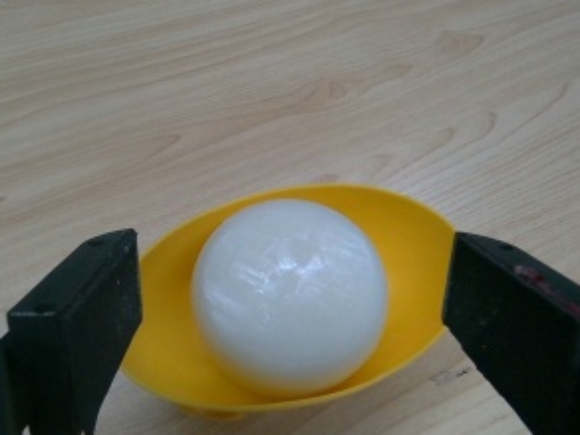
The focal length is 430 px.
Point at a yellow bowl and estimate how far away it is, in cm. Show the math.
Position in the image: (410, 241)
Endpoints: (267, 191), (309, 403)
Apparent size = √((309 − 267)² + (403 − 191)²) = 216 px
Physical size ≈ 7.7 cm
Distance from the camera = focal length × physical size ÷ apparent size = 430 × 7.7 ÷ 216 = 15.3 cm
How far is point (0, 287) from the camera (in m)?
0.199
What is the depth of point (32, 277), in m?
0.202
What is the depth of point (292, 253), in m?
0.141
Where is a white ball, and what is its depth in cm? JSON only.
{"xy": [289, 294], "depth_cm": 13.4}
